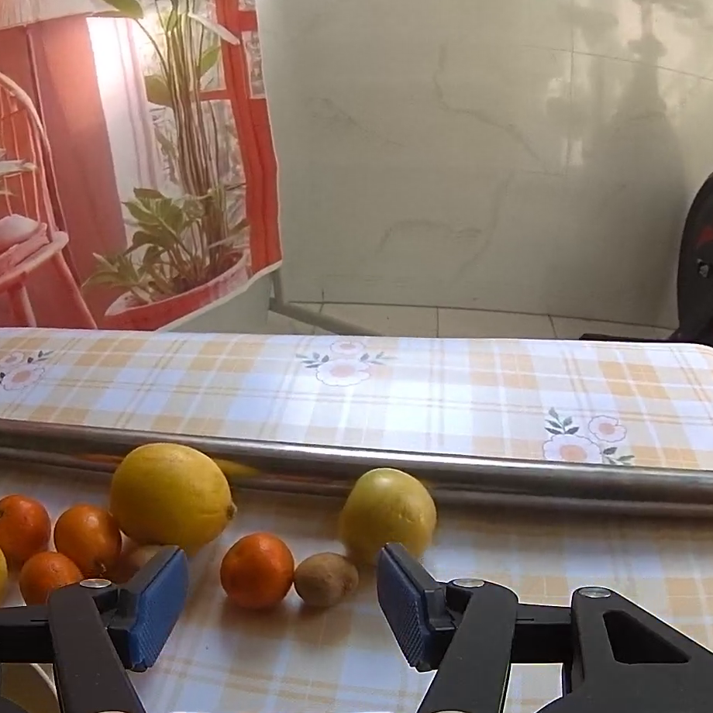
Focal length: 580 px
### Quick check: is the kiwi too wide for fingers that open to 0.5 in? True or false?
true

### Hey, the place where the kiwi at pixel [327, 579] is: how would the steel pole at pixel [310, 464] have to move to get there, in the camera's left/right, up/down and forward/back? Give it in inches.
right 0.2 in, down 1.9 in and back 2.1 in

